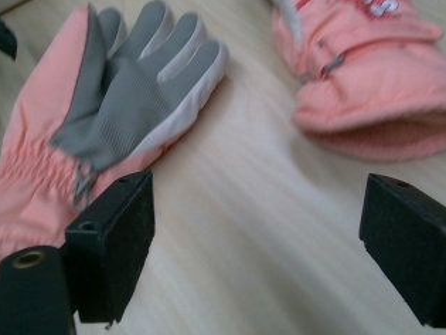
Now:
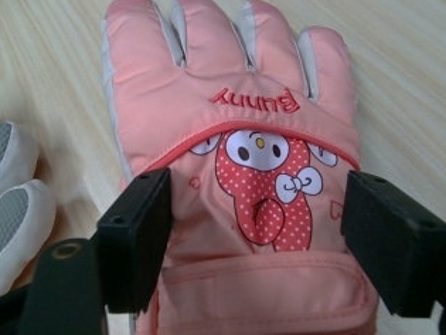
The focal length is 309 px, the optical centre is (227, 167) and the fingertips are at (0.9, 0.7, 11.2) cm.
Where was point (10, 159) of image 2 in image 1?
[198, 31]
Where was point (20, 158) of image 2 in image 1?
[205, 30]
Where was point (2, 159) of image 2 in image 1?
[194, 31]
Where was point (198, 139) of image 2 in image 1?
out of view
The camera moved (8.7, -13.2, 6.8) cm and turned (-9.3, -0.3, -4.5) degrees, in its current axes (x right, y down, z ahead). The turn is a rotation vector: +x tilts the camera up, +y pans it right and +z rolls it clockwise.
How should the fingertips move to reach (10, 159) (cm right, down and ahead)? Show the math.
In image 1: (198, 31)
Lens distortion: small
With the camera's turn undone = (198, 31) rotated by (9.3, 0.3, 4.5) degrees = (211, -36)
Shift in x = 211 - 10 = 201 px
Pixels from centre = 211 - 227 = -16 px
Depth = (focal length * move right - pixels from centre * move ahead) / shift = (309 * 8.7 - (-16) * 6.8) / 201 = (2688.3 - (-108.8)) / 201 = 2797.1 / 201 = 13.9 cm
Right of the camera ~ -9.9 cm
Down from the camera ~ -0.3 cm
From the fingertips = (right, down, depth) - fingertips = (-9.9, -0.3, 13.9) - (0.9, 0.7, 11.2) = (-10.8, -1.0, 2.7) cm
Would the fingertips close on that exact spot? no
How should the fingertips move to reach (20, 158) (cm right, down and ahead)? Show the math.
In image 1: (205, 30)
Lens distortion: small
With the camera's turn undone = (205, 30) rotated by (9.3, 0.3, 4.5) degrees = (219, -37)
Shift in x = 219 - 20 = 199 px
Pixels from centre = 219 - 227 = -8 px
Depth = (focal length * move right - pixels from centre * move ahead) / shift = (309 * 8.7 - (-8) * 6.8) / 199 = (2688.3 - (-54.4)) / 199 = 2742.7 / 199 = 13.8 cm
Right of the camera = (x - centre x) * depth / focal length = (20 - 227) * 13.8 / 309 = -9.2 cm
Down from the camera = (y - centre y) * depth / focal length = (158 - 167) * 13.8 / 309 = -0.4 cm
From the fingertips = (right, down, depth) - fingertips = (-9.2, -0.4, 13.8) - (0.9, 0.7, 11.2) = (-10.1, -1.1, 2.6) cm
Would the fingertips close on that exact spot? no
